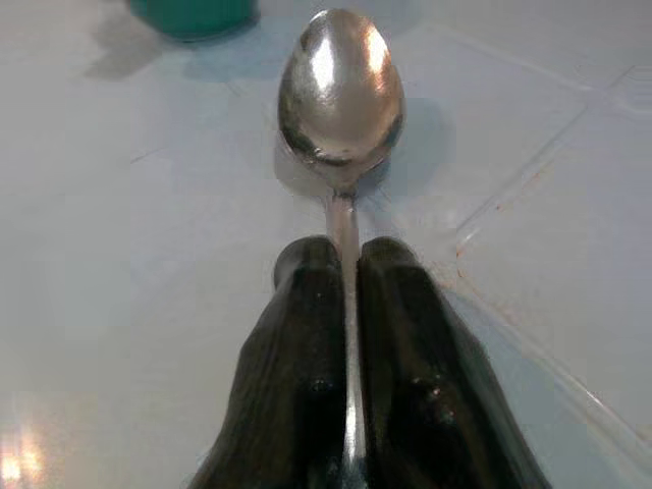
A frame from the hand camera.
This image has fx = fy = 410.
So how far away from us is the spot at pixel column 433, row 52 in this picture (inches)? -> 7.3 inches
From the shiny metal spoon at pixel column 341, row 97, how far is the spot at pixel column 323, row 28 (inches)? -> 0.9 inches
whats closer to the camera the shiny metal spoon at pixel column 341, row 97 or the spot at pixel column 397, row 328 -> The spot at pixel column 397, row 328
